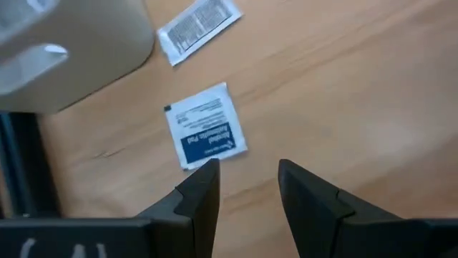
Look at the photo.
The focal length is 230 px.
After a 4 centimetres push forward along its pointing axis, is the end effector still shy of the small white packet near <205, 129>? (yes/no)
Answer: Yes
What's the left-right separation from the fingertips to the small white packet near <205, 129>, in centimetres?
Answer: 2.7 to the left
